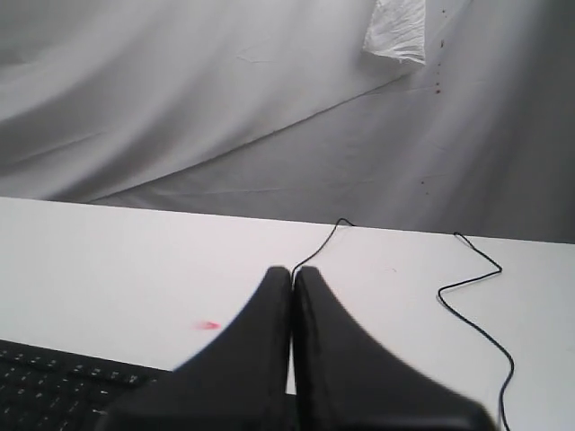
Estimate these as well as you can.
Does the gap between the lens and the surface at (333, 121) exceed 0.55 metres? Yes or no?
yes
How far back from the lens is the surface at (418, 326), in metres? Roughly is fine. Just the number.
0.50
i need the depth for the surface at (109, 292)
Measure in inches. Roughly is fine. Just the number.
22
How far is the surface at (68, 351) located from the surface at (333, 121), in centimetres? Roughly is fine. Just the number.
88
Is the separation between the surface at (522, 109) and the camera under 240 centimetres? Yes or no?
yes
